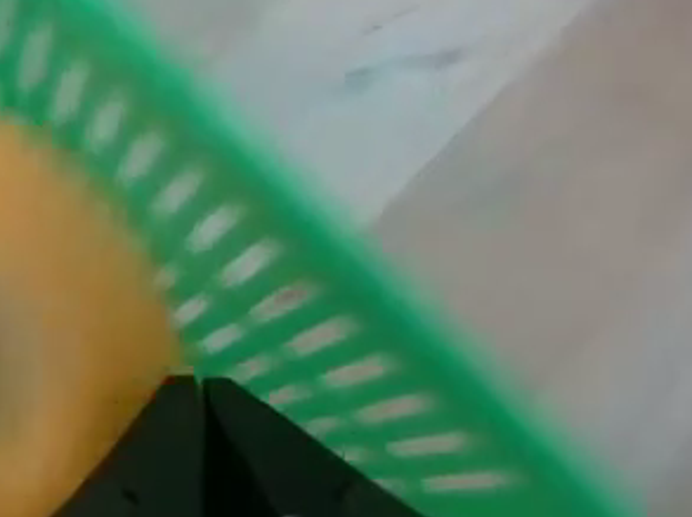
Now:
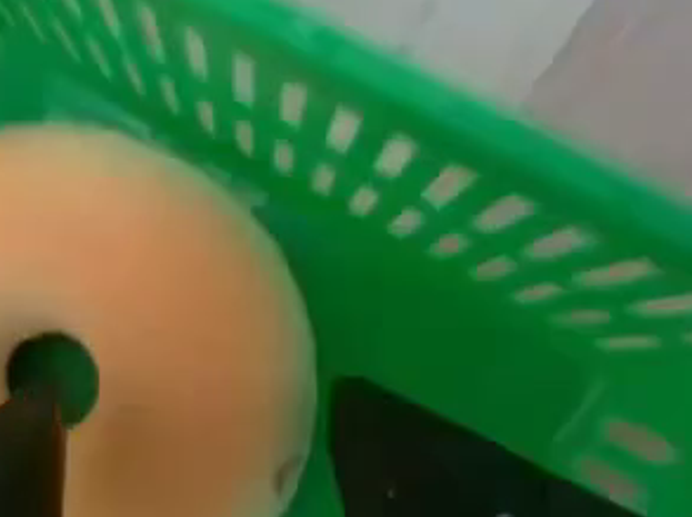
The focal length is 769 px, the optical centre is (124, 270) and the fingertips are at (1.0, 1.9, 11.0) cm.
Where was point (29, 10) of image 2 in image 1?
out of view
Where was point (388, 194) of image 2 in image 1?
[218, 305]
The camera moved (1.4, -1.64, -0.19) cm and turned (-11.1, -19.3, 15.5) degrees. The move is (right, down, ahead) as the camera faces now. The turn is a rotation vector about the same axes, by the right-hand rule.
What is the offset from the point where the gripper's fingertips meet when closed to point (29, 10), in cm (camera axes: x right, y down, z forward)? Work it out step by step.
Match in image 1: out of view, so can't triangulate
Estimated depth ≈ 12.4 cm
Right of the camera = (x - centre x) × depth / focal length = (29 - 124) × 12.4 / 769 = -1.5 cm
Down from the camera = (y - centre y) × depth / focal length = (10 - 270) × 12.4 / 769 = -4.2 cm
From the fingertips = (right, down, depth) - fingertips = (-1.5, -4.2, 12.4) - (1.0, 1.9, 11.0) = (-2.5, -6.1, 1.4) cm
Between the fingers? no
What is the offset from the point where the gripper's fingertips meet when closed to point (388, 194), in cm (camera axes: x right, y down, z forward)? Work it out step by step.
Match in image 1: (218, 305)
Lens distortion: small
With the camera's turn undone = (218, 305) rotated by (11.1, 19.3, -15.5) degrees = (490, 83)
Disparity in y = 83 - 194 = -111 px
Pixels from centre = 83 - 270 = -187 px
Depth = (focal length × move down - pixels from centre × move ahead) / disparity = (769 × (-1.64) - (-187) × (-0.19)) / (-111) = (-1261.16 - 35.53) / (-111) = -1296.69 / (-111) = 11.7 cm
Right of the camera = (x - centre x) × depth / focal length = (388 - 124) × 11.7 / 769 = 4.0 cm
Down from the camera = (y - centre y) × depth / focal length = (194 - 270) × 11.7 / 769 = -1.2 cm
From the fingertips = (right, down, depth) - fingertips = (4.0, -1.2, 11.7) - (1.0, 1.9, 11.0) = (3.0, -3.1, 0.7) cm
Between the fingers? no
